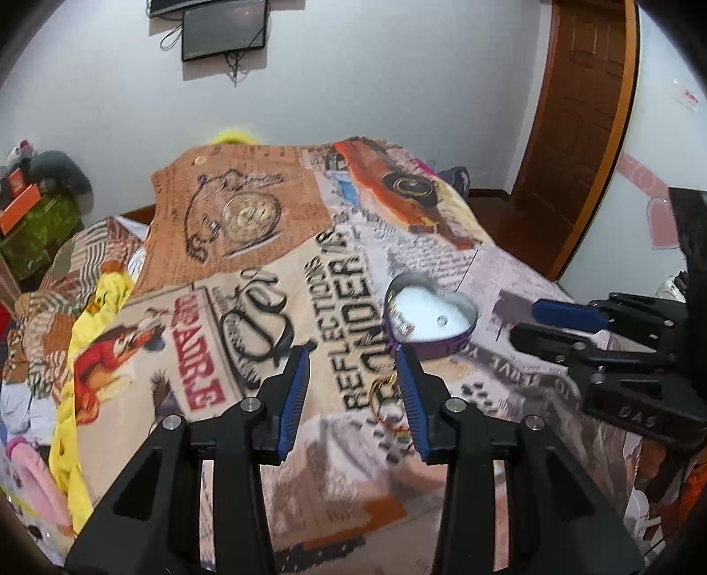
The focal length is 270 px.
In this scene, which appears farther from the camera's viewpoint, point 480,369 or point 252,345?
point 252,345

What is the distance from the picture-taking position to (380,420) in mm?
197

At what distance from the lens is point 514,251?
1.511 m

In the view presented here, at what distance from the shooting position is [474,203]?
1893 mm

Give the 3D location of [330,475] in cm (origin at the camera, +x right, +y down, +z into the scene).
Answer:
(-1.7, 13.3, 15.6)

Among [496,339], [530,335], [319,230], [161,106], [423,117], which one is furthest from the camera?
[423,117]

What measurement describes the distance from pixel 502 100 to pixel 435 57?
2.078 feet

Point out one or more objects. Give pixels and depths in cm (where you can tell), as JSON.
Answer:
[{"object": "purple heart-shaped tin", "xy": [430, 317], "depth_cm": 26.5}, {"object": "wooden door", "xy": [583, 110]}, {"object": "printed bedspread", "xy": [274, 284], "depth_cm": 34.0}]

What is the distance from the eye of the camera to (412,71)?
3.688 ft

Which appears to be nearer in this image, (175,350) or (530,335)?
(530,335)

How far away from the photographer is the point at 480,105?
136.0 cm

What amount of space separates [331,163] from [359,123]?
0.786 metres

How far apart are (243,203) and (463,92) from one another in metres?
1.564

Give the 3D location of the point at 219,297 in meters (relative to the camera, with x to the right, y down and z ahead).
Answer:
(-0.200, 0.019, 0.368)

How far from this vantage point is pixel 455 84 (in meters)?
1.227

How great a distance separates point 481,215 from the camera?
1.773 meters

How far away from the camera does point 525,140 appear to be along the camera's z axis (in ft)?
5.175

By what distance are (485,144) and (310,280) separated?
6.319 feet
